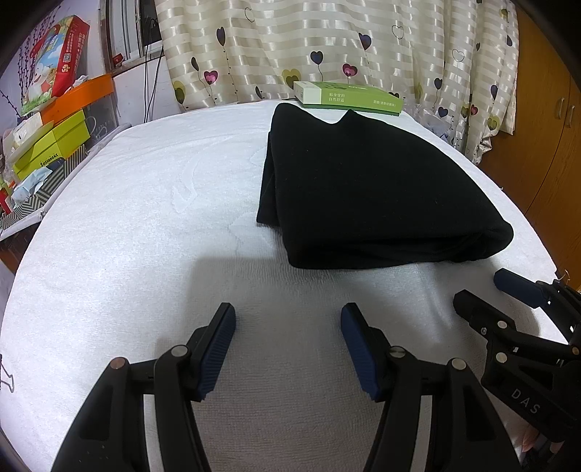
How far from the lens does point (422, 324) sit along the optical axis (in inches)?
4.52

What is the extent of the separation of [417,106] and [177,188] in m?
0.765

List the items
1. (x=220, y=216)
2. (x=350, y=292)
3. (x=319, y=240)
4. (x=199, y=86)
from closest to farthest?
(x=319, y=240) < (x=350, y=292) < (x=220, y=216) < (x=199, y=86)

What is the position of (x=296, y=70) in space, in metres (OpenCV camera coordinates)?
(0.030, -0.534, 0.504)

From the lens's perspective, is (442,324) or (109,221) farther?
(109,221)

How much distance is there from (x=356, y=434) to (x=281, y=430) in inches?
1.46

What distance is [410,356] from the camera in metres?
0.069

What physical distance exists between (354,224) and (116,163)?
1.252ft

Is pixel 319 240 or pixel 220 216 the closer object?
pixel 319 240

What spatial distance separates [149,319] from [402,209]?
16.9cm

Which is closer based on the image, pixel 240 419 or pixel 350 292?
pixel 240 419

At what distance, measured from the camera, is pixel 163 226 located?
16.8 cm

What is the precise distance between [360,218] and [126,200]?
0.236 m

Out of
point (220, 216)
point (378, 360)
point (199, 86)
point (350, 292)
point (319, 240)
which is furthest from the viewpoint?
point (199, 86)

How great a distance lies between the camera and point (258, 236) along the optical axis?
160 millimetres

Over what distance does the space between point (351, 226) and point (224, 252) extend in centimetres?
8.7

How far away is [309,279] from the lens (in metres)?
0.137

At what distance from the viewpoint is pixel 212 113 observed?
1.293 ft

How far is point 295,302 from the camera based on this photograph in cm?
12.8

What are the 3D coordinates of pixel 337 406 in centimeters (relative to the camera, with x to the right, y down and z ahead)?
(2.5, 7.7, 8.9)

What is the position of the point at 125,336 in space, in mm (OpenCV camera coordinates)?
(-102, 54, 107)

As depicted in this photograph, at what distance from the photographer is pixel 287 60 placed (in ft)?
1.570

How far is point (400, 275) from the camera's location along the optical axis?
5.44 inches
